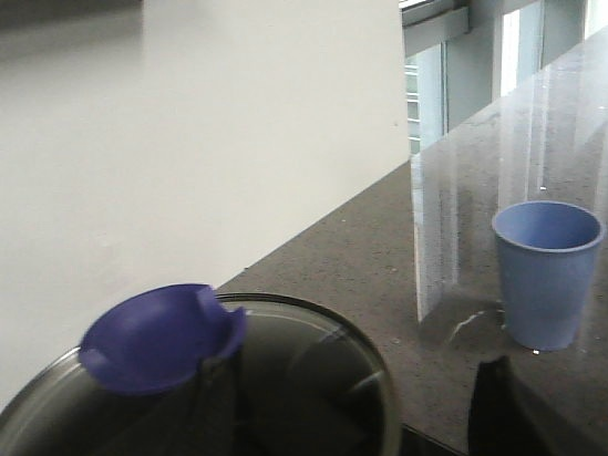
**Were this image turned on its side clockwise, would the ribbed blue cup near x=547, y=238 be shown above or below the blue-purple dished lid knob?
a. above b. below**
b. below

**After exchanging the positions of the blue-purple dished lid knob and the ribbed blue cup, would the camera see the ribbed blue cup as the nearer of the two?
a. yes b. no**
a. yes

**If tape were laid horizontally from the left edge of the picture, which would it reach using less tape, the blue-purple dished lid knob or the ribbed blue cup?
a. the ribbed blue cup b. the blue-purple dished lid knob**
b. the blue-purple dished lid knob

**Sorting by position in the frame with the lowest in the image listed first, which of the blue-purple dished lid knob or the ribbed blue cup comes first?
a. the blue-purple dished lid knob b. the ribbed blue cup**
a. the blue-purple dished lid knob

